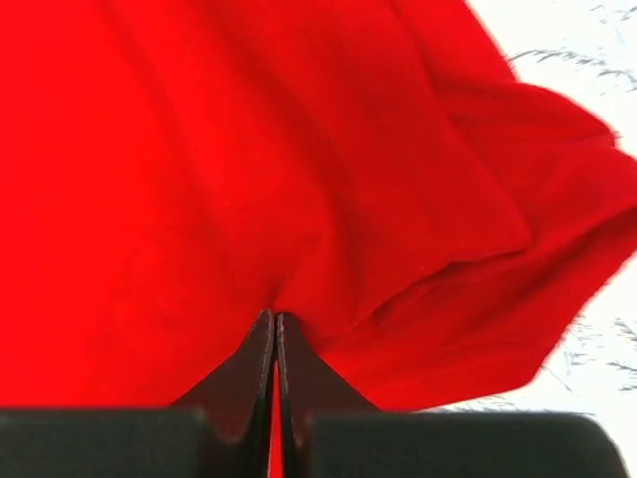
(1) Give the depth of pixel <115, 128> relative to the camera. Give it in centimeters.
Solution: 19.0 cm
(2) Has pixel <99, 329> got more than 16 cm of space between it and the camera?
Solution: yes
(3) How far off is pixel <514, 5> from whoever took this picture (centimeters)?
Solution: 17.1 cm
(4) Looking at this photo, what's the depth of pixel <63, 62> (centimeters)?
Solution: 18.5 cm
(5) Along the viewing direction, how far away is pixel <286, 191> (centimeters)?
Solution: 17.8 cm
(6) How far away from the viewer does pixel <478, 118> sit (centimeters)?
Solution: 17.3 cm
(7) Please report the distance between the lens and pixel <599, 152>. Give it in centimeters.
Solution: 16.7 cm
